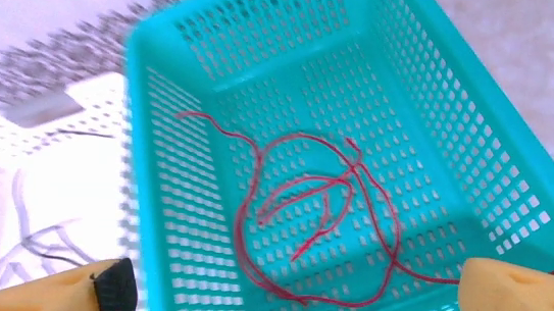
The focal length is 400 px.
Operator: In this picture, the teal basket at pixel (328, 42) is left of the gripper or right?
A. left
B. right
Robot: B. right
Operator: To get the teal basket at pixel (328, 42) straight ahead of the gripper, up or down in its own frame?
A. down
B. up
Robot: A. down
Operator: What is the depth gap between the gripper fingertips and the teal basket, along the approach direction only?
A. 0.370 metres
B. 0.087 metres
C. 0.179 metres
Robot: A. 0.370 metres
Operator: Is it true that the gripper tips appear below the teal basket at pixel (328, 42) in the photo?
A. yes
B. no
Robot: A. yes
